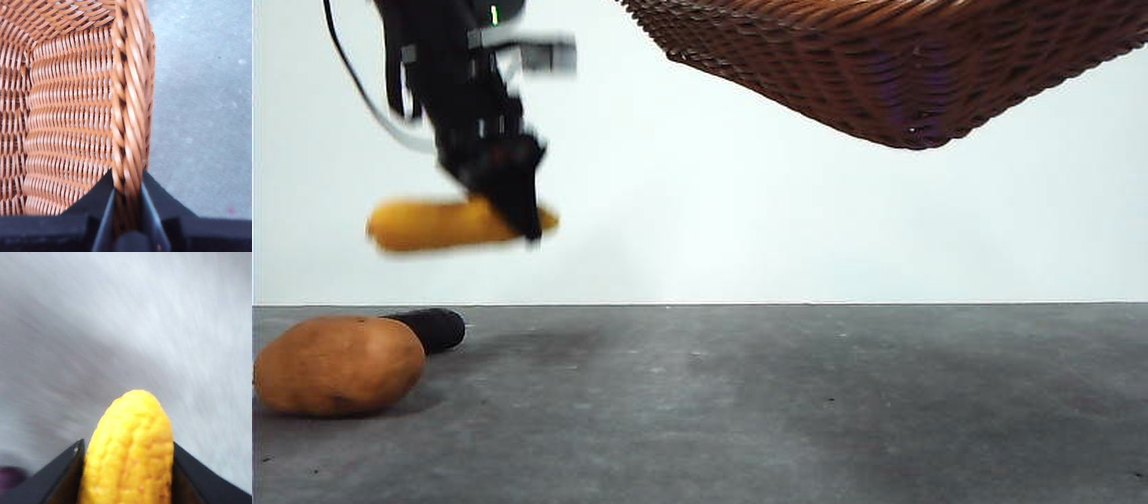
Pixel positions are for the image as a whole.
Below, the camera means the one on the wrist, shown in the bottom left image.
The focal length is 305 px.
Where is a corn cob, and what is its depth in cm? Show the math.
Position in the image: (128, 468)
Edges: (84, 468), (172, 469)
Apparent span = √((172 − 84)² + (469 − 468)²) = 88 px
Real span ≈ 3.0 cm
Depth = focal length × real span ÷ apparent span = 305 × 3.0 ÷ 88 = 10.4 cm
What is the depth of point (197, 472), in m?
0.098
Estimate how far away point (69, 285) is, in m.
0.246
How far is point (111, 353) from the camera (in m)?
0.238
